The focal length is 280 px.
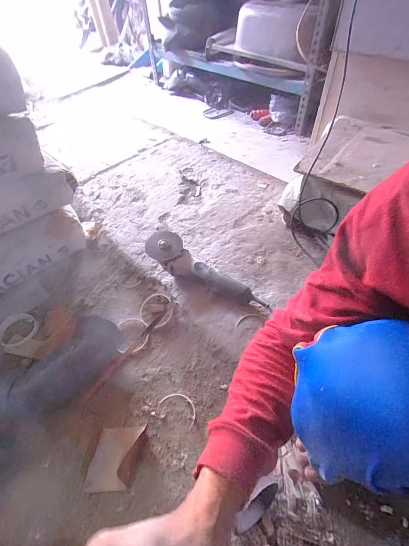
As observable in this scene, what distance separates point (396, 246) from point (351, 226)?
0.04 m

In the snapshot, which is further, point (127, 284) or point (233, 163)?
point (233, 163)

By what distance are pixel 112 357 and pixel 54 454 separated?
20.6cm

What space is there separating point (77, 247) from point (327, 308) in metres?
0.71

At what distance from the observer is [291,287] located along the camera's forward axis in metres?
0.74

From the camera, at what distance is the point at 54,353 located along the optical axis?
647 millimetres

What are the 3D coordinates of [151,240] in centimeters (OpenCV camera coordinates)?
(-13.9, -8.6, 73.4)

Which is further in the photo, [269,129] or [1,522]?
[269,129]

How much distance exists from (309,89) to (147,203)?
81.4 centimetres

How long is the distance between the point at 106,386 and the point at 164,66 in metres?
2.13

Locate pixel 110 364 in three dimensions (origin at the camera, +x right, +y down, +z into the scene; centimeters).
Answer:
(-22.0, 21.4, 65.2)

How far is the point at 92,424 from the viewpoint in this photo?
0.57 meters

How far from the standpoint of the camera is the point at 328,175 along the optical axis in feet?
2.36

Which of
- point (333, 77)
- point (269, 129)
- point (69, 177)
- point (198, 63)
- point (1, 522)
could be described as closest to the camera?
point (1, 522)

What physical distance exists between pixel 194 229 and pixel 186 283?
0.24 metres

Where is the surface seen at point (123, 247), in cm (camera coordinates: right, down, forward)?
(-25.5, -8.1, 87.7)

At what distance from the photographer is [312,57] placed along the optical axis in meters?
1.01

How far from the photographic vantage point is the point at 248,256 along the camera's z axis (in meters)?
0.82

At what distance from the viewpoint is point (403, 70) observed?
80.9 centimetres

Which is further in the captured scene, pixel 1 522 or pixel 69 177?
pixel 69 177

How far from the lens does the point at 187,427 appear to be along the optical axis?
571 mm

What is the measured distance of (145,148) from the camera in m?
1.30

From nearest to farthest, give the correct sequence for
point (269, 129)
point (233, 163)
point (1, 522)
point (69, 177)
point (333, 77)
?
1. point (1, 522)
2. point (69, 177)
3. point (333, 77)
4. point (233, 163)
5. point (269, 129)
